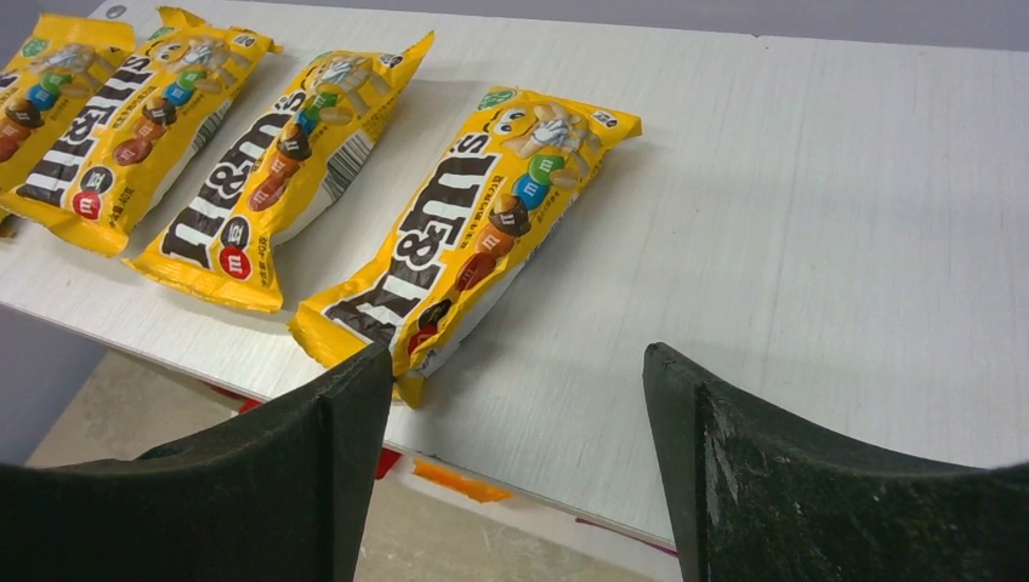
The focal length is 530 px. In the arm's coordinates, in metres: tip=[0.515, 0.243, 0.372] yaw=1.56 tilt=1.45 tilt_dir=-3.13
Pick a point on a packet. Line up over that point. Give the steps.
Packet: pixel (523, 157)
Going straight down, the gripper lands at: (525, 370)
Gap right in the picture ≈ 0.004 m
Gap up in the picture ≈ 0.060 m
Picture right, in the arm's axes = (cos(yaw), sin(yaw)) = (cos(1.56), sin(1.56)) = (0.011, 1.000)
Picture up, in the arm's axes = (-sin(yaw), cos(yaw)) = (-1.000, 0.011)
Move = gap right × picture right + gap up × picture up = 0.004 × (0.011, 1.000) + 0.060 × (-1.000, 0.011) = (-0.060, 0.005) m
New position = tip + move = (0.515, 0.243) + (-0.060, 0.005) = (0.455, 0.248) m
Distance to move = √((-0.060)² + 0.005²) = 0.060 m
Already lined up (within 0.02 m)? 0.060 ≥ 0.02, so no
